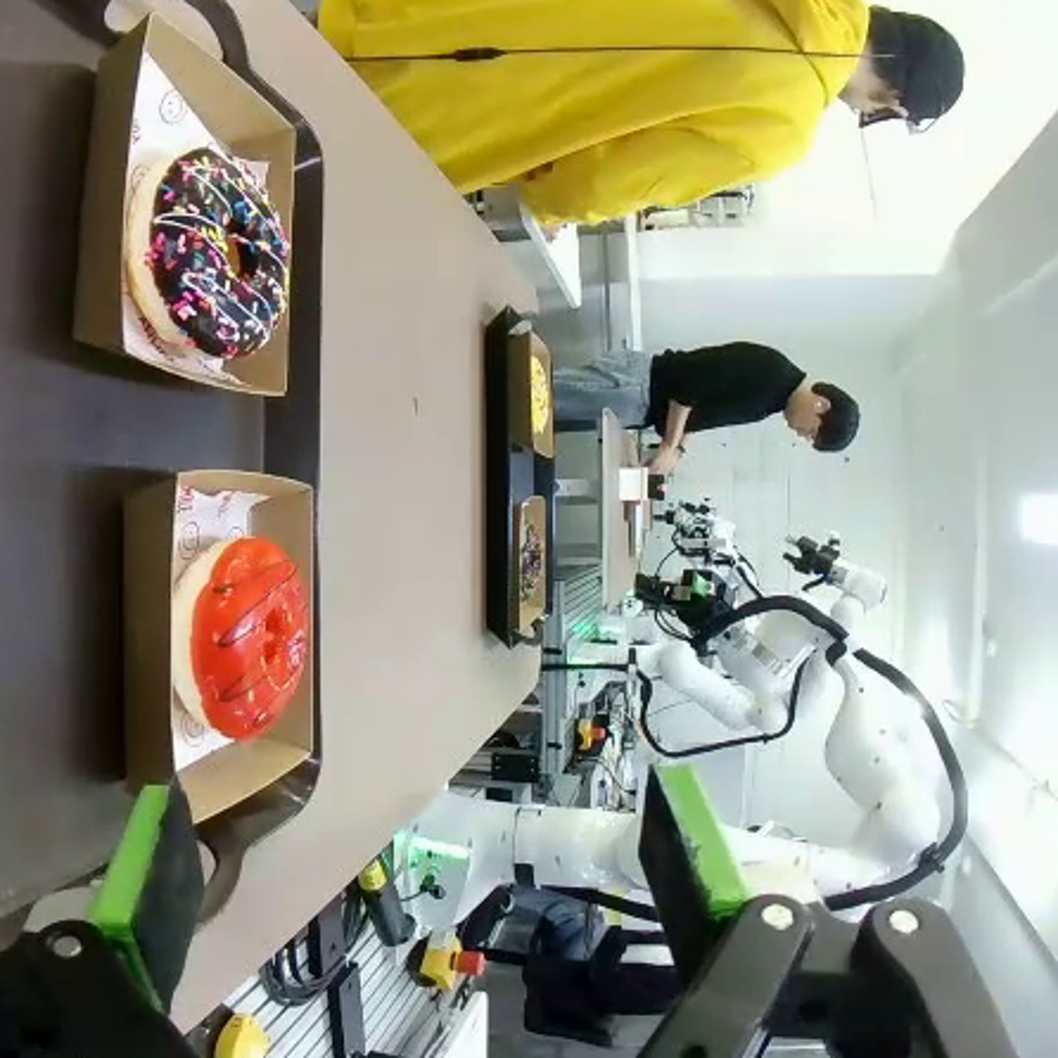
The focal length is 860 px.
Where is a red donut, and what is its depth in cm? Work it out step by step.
Position in the image: (238, 601)
Opposite edges: (239, 539), (239, 738)
Apparent size = 738 − 539 = 199 px
Real size ≈ 9.1 cm
Distance from the camera = focal length × real size ÷ apparent size = 860 × 9.1 ÷ 199 = 39.3 cm
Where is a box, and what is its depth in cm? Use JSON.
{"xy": [160, 91], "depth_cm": 33.5}
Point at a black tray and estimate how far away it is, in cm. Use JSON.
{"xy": [17, 432], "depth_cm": 28.7}
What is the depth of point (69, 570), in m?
0.315
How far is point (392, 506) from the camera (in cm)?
66.2
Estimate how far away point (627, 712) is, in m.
3.086
